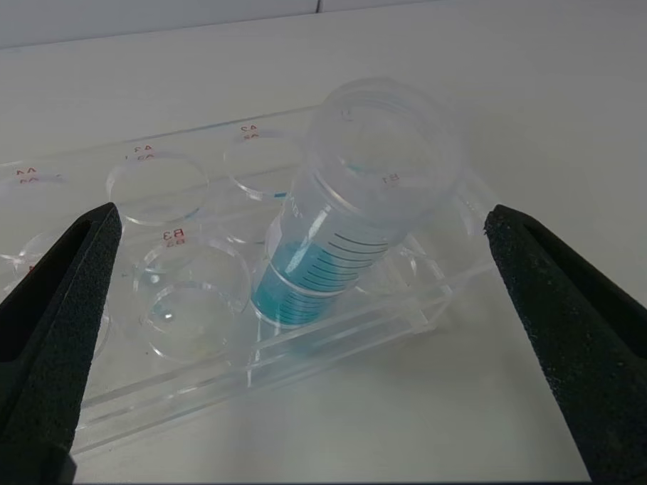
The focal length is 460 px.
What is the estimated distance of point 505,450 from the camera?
18.7 cm

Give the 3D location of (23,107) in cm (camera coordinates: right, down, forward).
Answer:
(-16.8, -7.6, 23.7)

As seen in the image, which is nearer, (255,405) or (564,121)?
(255,405)

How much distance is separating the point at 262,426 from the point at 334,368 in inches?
1.49

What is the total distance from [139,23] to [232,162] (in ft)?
0.457

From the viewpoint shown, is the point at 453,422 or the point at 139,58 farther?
the point at 139,58

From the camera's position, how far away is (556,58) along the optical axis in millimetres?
380

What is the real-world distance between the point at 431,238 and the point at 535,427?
9.4cm

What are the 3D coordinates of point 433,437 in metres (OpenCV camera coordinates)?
(0.042, 0.075, 0.183)

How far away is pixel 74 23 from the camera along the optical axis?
0.275 m

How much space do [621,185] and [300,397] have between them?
24.3 cm

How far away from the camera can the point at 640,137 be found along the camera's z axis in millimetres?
334

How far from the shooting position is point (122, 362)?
0.168 meters

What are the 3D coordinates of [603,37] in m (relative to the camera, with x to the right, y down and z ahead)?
(0.237, -0.175, 0.417)

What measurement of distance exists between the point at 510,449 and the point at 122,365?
153mm

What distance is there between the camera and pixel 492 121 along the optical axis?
12.31 inches

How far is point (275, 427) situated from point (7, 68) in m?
0.258

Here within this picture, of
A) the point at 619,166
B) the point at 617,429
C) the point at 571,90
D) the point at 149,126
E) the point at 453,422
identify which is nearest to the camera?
the point at 617,429

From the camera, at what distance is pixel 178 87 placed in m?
0.272

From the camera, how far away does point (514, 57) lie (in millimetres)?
368

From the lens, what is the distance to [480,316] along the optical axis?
0.221m

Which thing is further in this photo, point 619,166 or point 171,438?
point 619,166

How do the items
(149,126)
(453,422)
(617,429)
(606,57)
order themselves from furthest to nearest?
(606,57) → (149,126) → (453,422) → (617,429)
